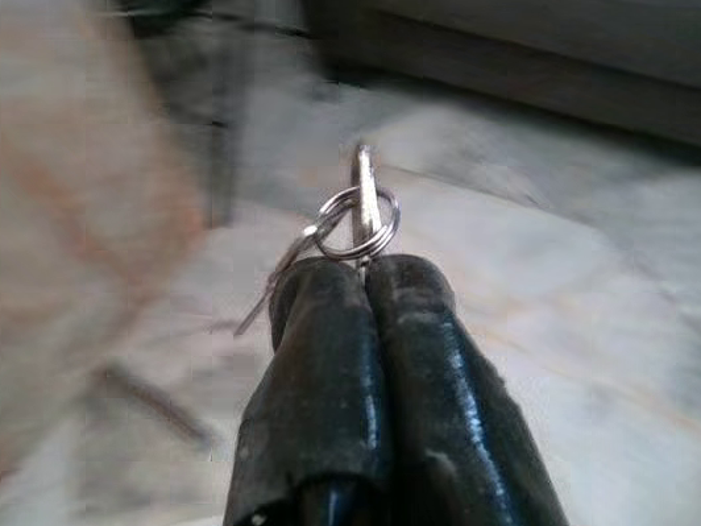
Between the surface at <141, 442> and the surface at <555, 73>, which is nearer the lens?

Should be the surface at <141, 442>.

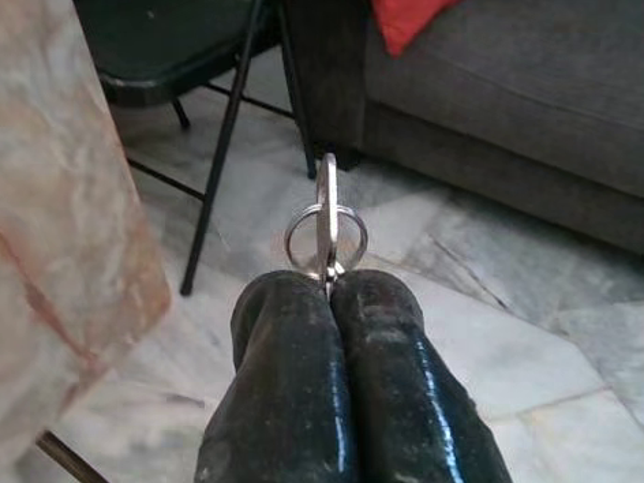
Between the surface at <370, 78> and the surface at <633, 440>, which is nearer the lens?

Should be the surface at <633, 440>.

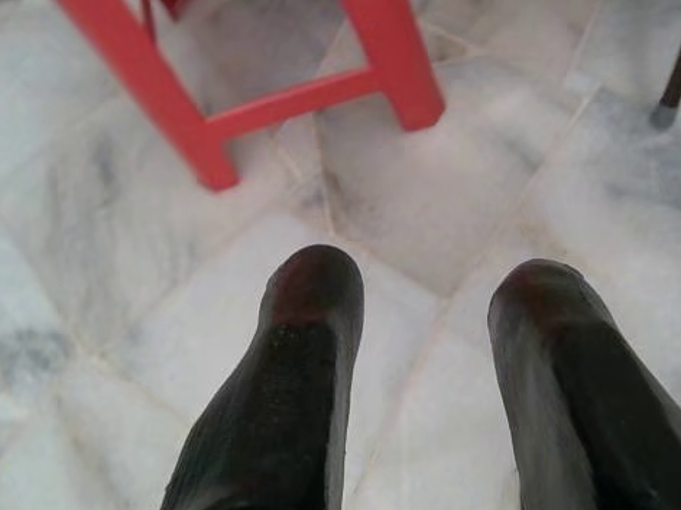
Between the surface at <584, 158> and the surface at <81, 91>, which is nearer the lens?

Should be the surface at <584, 158>.

